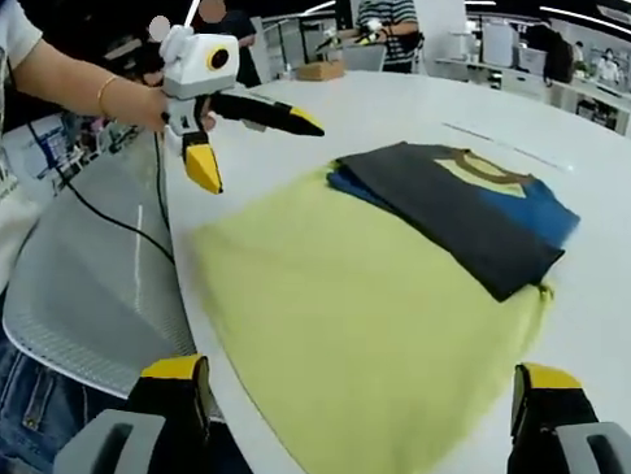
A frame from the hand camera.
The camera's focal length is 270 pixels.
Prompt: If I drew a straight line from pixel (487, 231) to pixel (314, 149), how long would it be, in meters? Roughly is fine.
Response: 0.35 meters

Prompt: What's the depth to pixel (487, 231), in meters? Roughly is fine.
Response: 0.25 meters

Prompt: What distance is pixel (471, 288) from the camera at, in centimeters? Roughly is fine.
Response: 21 centimeters

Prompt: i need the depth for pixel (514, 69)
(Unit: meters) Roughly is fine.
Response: 1.53 meters

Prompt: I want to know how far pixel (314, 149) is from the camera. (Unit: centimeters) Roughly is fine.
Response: 50 centimeters

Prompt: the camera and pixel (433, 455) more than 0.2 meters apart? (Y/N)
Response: N

